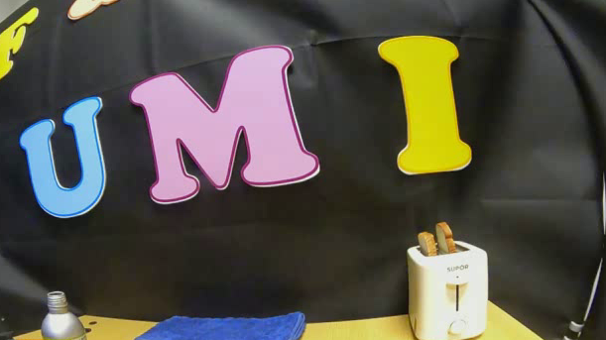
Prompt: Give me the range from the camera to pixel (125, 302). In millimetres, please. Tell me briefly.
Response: 694 mm from the camera.

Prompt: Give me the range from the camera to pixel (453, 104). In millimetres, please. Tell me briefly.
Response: 590 mm from the camera.

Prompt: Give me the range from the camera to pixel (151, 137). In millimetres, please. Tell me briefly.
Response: 687 mm from the camera.

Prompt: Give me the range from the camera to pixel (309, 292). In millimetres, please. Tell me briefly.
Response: 643 mm from the camera.

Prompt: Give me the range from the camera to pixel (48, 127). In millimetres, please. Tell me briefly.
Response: 722 mm from the camera.

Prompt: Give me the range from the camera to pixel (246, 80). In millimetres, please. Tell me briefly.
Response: 664 mm from the camera.

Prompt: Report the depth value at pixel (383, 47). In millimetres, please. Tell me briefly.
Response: Looks like 618 mm.

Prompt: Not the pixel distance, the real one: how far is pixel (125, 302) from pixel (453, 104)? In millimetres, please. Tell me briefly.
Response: They're about 973 mm apart.

